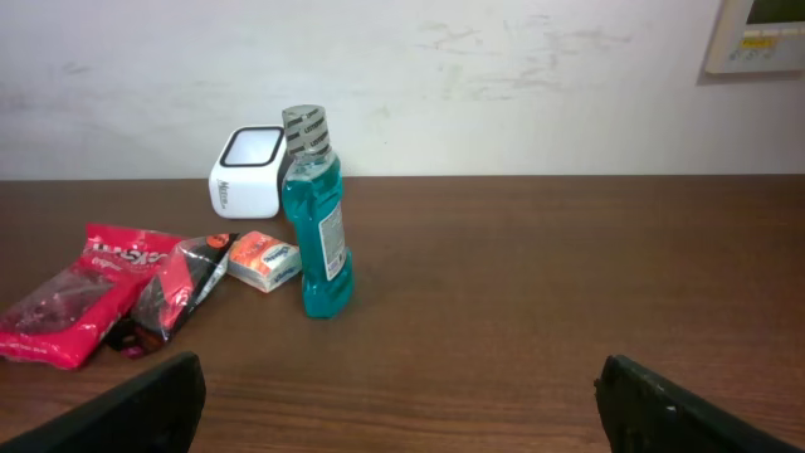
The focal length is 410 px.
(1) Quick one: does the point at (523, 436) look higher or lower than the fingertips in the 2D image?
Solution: The point at (523, 436) is lower in the 2D image.
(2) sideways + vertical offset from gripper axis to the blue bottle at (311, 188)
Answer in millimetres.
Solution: Aligning the claw with the blue bottle at (311, 188) in the tool frame takes 65 mm to the left and 28 mm down.
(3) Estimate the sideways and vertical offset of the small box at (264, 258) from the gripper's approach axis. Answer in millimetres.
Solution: In the gripper's frame, pointing the fingers straight at the small box at (264, 258) calls for a shift of 132 mm to the left and 123 mm down.
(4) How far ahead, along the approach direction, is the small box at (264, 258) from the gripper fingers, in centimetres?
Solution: Around 27.4 cm forward.
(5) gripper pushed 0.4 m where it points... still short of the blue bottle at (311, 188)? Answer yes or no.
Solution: no
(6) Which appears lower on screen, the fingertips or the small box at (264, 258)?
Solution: In the photo, the fingertips appear lower than the small box at (264, 258).
